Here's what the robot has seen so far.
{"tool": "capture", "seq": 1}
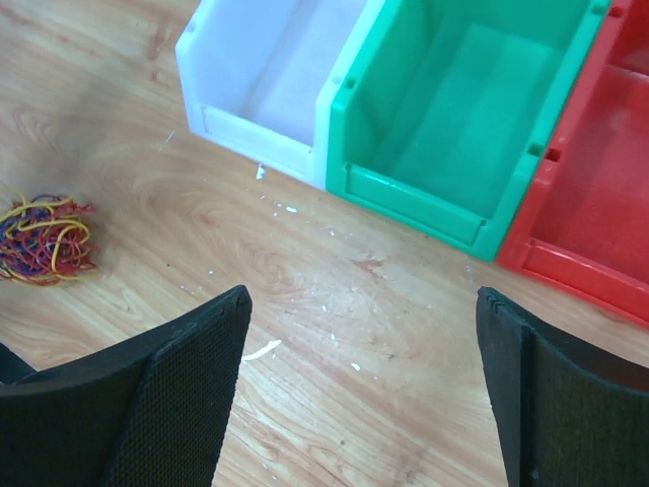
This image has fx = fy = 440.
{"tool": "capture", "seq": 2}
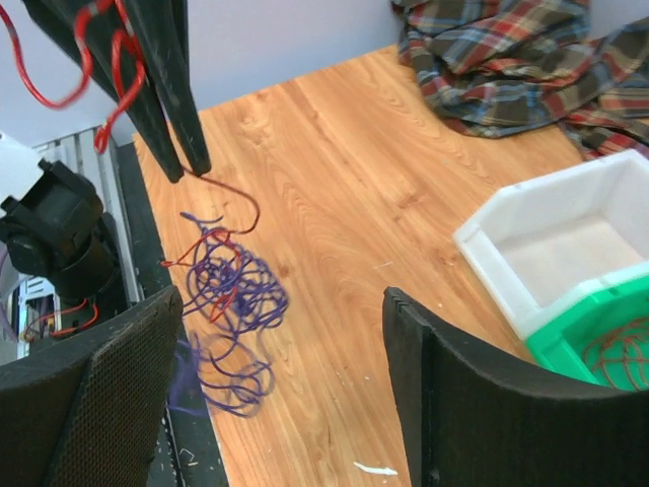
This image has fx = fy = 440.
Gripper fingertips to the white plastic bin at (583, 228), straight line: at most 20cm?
Nope

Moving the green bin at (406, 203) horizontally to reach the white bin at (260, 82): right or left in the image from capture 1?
Left

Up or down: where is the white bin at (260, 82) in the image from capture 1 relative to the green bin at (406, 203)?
Up

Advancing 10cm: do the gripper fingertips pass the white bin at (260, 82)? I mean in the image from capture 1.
Nope

